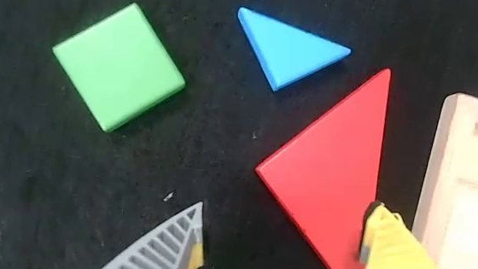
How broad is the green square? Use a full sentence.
The green square measures 35 mm across.
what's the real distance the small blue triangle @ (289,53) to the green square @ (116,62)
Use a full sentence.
The estimated distance from the green square @ (116,62) to the small blue triangle @ (289,53) is 66 mm.
